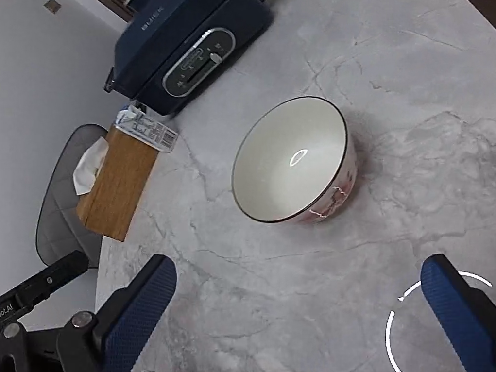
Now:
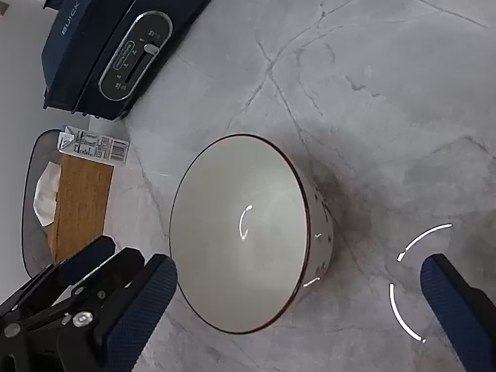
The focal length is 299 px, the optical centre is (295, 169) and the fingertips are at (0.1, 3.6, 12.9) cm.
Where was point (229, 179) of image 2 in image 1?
[286, 135]
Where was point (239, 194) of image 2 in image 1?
[295, 144]
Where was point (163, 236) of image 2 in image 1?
[205, 201]
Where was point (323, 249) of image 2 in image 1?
[348, 179]
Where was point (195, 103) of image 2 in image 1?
[250, 101]
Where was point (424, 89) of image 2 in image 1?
[420, 86]
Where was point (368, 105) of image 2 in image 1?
[383, 97]
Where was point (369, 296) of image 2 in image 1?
[380, 217]
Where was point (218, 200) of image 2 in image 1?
[275, 150]
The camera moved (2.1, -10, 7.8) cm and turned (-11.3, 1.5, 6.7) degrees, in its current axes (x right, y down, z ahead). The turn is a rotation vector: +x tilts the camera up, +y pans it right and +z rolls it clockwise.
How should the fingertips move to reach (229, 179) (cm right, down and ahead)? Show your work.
Same point in image 1: (286, 135)
Lens distortion: small
With the camera's turn undone = (286, 135) rotated by (11.3, -1.5, -6.7) degrees = (270, 75)
Shift in y = 75 − 179 = -104 px
Pixels from centre = 75 − 169 = -94 px
Depth = (focal length × move down − pixels from centre × move ahead) / shift = (299 × (-10) − (-94) × 7.8) / (-104) = (-2990 − (-733.2)) / (-104) = -2256.8 / (-104) = 21.7 cm
Right of the camera = (x − centre x) × depth / focal length = (229 − 295) × 21.7 / 299 = -4.8 cm
Down from the camera = (y − centre y) × depth / focal length = (179 − 169) × 21.7 / 299 = 0.7 cm
Offset = (right, down, depth) − fingertips = (-4.8, 0.7, 21.7) − (0.1, 3.6, 12.9) = (-4.9, -2.9, 8.8) cm
Between the fingers? no
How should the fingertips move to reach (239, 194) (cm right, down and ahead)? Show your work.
Same point in image 1: (295, 144)
Lens distortion: small
With the camera's turn undone = (295, 144) rotated by (11.3, -1.5, -6.7) degrees = (280, 84)
Shift in y = 84 − 194 = -110 px
Pixels from centre = 84 − 169 = -85 px
Depth = (focal length × move down − pixels from centre × move ahead) / shift = (299 × (-10) − (-85) × 7.8) / (-110) = (-2990 − (-663)) / (-110) = -2327 / (-110) = 21.2 cm
Right of the camera = (x − centre x) × depth / focal length = (239 − 295) × 21.2 / 299 = -4.0 cm
Down from the camera = (y − centre y) × depth / focal length = (194 − 169) × 21.2 / 299 = 1.8 cm
Offset = (right, down, depth) − fingertips = (-4.0, 1.8, 21.2) − (0.1, 3.6, 12.9) = (-4.1, -1.8, 8.3) cm
Between the fingers? no
